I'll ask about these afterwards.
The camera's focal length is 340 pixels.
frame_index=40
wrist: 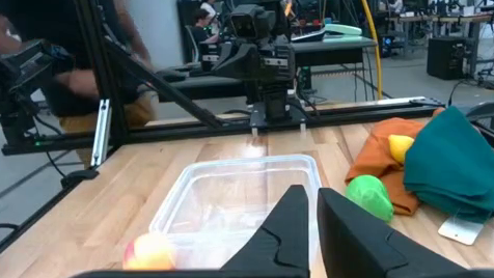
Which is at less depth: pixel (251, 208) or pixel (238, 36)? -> pixel (251, 208)
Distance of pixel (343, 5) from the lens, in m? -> about 1.144 m
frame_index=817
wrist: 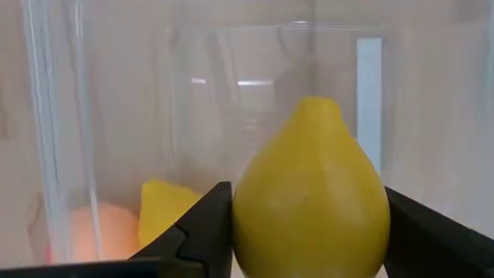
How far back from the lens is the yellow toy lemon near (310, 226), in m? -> about 0.078 m
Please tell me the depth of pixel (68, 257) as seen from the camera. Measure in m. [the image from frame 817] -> about 0.216 m
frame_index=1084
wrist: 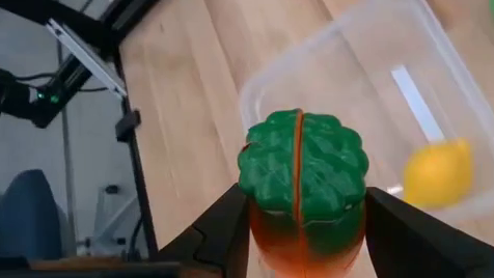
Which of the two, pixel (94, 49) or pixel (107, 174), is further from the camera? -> pixel (107, 174)
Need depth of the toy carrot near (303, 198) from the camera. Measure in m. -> about 0.085 m
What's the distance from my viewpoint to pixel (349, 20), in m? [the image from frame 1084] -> about 0.257 m
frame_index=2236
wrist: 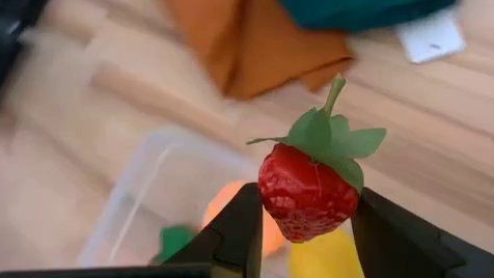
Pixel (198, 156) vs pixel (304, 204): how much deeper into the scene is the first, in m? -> about 0.188 m
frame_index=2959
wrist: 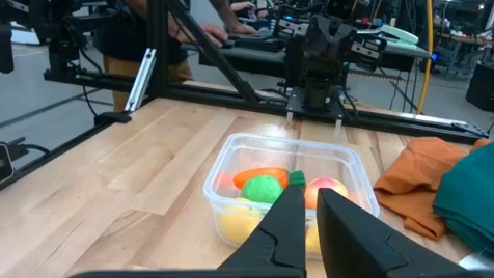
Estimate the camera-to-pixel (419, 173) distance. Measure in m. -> about 0.487 m
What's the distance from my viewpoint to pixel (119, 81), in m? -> about 0.806 m
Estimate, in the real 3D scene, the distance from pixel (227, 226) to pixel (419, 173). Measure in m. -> about 0.320 m
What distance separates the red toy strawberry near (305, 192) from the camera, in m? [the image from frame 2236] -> about 0.091 m
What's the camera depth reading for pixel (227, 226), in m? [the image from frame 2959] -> about 0.333 m
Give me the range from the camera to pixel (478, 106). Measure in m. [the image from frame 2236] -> about 0.205 m
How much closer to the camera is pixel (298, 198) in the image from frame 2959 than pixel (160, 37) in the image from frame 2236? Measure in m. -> 0.238 m
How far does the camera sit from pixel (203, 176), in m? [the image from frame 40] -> about 0.446 m
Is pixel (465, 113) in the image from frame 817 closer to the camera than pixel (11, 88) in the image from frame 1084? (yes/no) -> yes
